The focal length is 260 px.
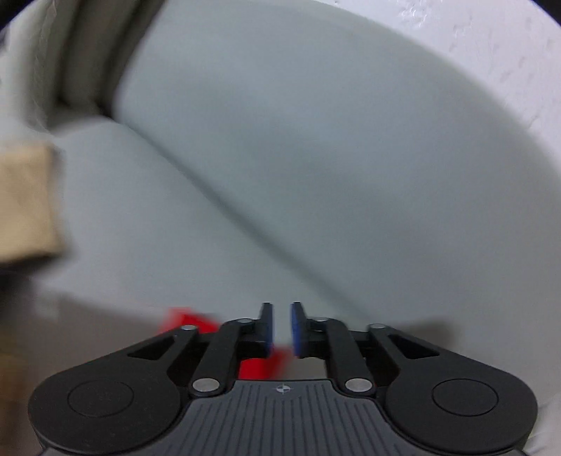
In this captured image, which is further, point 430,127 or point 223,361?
point 430,127

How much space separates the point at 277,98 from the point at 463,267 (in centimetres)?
29.3

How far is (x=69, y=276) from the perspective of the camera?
0.648ft

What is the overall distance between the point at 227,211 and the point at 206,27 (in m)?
0.316

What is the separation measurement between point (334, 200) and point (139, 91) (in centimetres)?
44.2

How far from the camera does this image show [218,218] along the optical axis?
0.303 metres

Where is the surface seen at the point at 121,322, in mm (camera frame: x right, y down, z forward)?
(-148, 71, 195)

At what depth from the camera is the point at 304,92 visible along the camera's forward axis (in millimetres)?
268

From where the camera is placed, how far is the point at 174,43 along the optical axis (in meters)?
0.331

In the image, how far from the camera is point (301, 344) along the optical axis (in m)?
0.088

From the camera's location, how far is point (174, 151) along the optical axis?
1.208 ft

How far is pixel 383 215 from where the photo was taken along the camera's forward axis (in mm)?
266

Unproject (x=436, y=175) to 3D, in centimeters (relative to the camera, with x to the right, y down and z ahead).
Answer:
(15.6, -7.0, 23.0)

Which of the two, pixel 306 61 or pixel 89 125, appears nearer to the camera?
pixel 306 61

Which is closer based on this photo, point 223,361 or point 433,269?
point 223,361

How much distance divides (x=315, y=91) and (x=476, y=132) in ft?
0.612

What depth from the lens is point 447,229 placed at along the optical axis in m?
0.237
